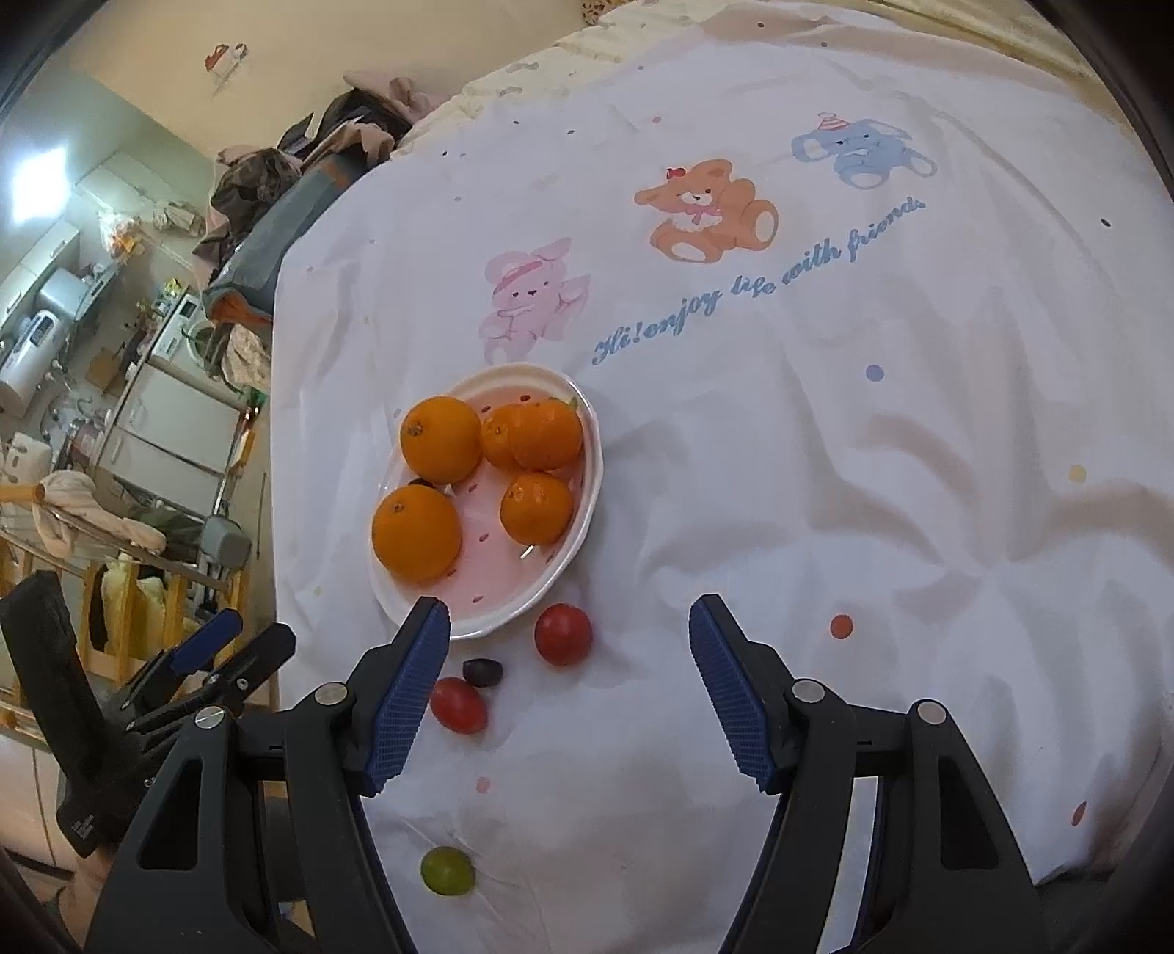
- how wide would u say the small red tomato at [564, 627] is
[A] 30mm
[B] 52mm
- A
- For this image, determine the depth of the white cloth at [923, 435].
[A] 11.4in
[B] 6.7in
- B
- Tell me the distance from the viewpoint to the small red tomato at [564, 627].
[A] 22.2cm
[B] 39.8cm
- A
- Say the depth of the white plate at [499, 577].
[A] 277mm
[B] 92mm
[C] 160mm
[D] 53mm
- A
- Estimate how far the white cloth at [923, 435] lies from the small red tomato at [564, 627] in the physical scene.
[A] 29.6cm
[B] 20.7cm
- B
